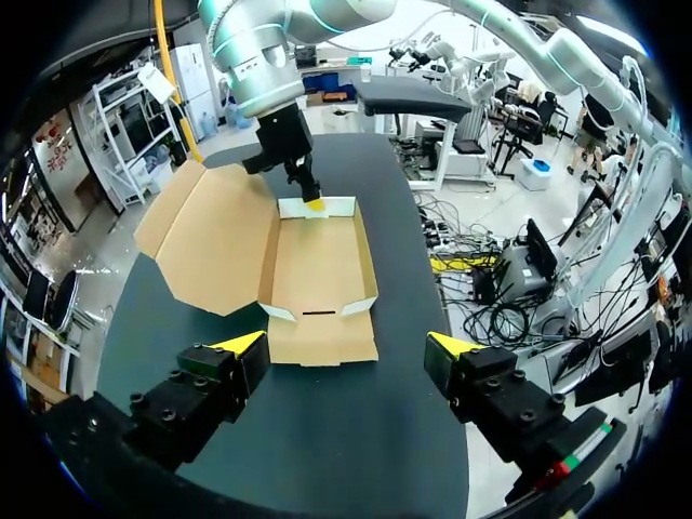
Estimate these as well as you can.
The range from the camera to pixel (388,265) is 36.2 cm.
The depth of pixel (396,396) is 23.8 cm.
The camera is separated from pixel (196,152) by 85.2 cm.
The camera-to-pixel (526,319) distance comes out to 85.4 cm.
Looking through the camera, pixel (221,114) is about 337.4 cm away.
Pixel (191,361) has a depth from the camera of 6.2 cm.
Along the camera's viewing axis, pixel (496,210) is 158.9 cm out.
